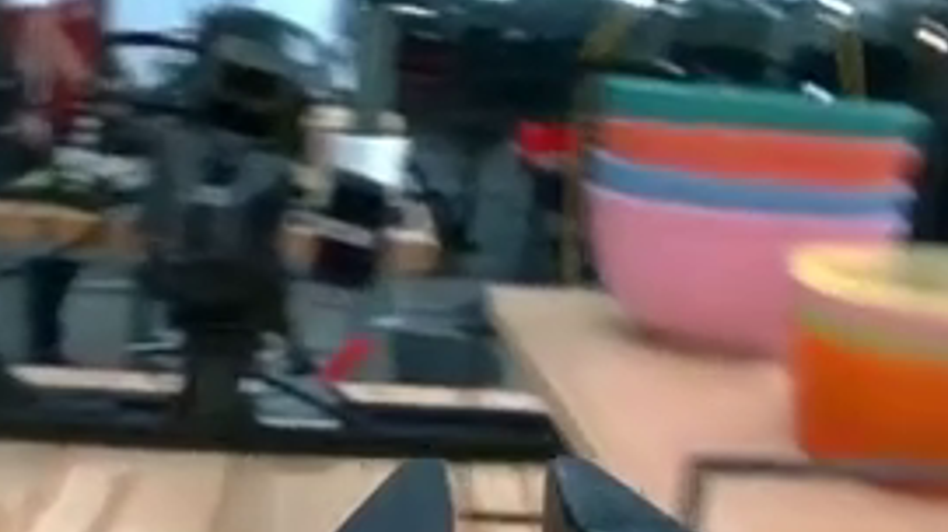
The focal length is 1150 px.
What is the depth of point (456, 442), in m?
0.818
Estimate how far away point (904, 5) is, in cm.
377.4
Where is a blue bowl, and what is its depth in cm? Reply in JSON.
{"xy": [645, 180], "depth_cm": 52.8}
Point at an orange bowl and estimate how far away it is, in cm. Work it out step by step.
Position in the image: (753, 155)
Opposite edges: (601, 142), (919, 167)
Size in pixels = sqrt((919 - 601)^2 + (167 - 142)^2) = 319 px
True size ≈ 15.1 cm
Distance from the camera = focal length * true size / size in pixels = 1150 * 15.1 / 319 = 54.4 cm
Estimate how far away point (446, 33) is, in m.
3.653
